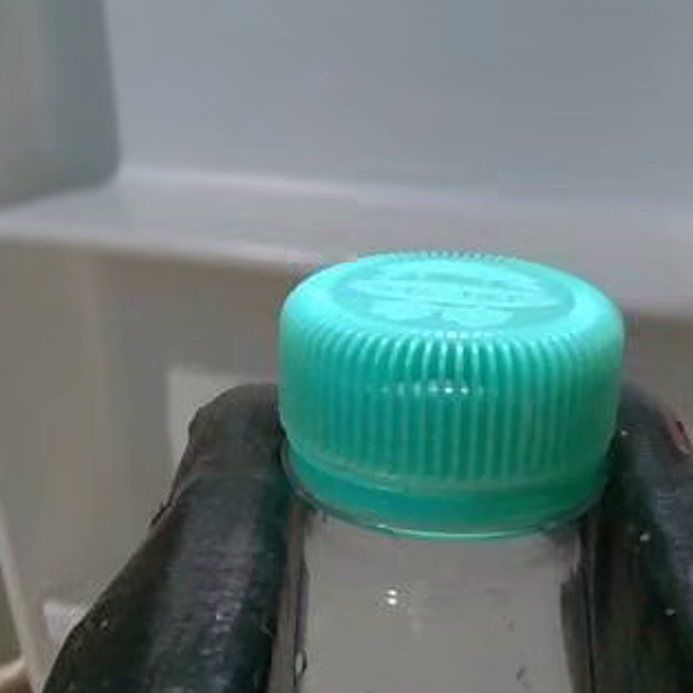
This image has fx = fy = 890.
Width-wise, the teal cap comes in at 2.9 cm.
